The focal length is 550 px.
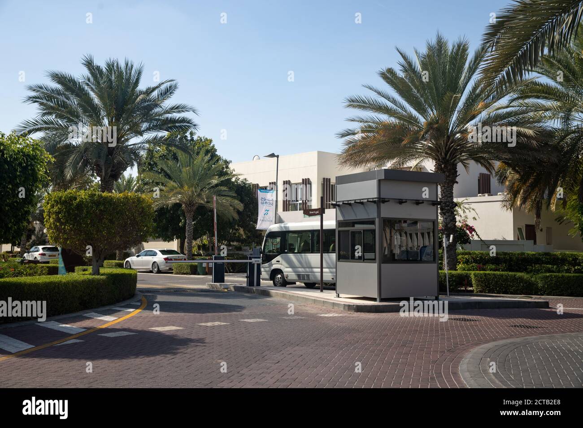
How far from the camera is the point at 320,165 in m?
44.0

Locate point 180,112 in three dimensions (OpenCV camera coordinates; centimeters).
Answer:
(-492, -454, 2433)

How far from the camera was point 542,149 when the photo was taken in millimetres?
18328

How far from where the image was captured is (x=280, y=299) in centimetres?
1783

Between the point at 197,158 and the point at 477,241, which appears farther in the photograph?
the point at 197,158

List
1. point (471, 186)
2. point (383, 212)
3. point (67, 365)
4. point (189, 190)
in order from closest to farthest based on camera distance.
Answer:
point (67, 365), point (383, 212), point (189, 190), point (471, 186)

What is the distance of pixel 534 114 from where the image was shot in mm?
20344

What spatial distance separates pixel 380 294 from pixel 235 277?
16.1 m

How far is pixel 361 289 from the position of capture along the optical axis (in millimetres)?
15695

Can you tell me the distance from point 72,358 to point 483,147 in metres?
15.4

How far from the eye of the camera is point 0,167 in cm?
1066

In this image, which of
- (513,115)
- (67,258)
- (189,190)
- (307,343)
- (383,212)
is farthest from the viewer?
(189,190)

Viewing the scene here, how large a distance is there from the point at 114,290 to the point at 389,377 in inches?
425

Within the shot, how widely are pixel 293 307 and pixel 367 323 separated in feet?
11.3

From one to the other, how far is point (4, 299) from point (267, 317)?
5.67 metres

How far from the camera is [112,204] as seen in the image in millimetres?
17141

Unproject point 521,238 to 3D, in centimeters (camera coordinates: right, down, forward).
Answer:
(1362, 145, 3234)

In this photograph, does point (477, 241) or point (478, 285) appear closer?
point (478, 285)

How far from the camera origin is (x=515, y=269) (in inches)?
867

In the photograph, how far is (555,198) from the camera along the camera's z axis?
2589cm

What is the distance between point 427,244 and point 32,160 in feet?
34.4

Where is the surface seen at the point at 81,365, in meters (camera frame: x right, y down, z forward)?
(-2.85, 2.06, 7.44)

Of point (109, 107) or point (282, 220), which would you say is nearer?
point (109, 107)
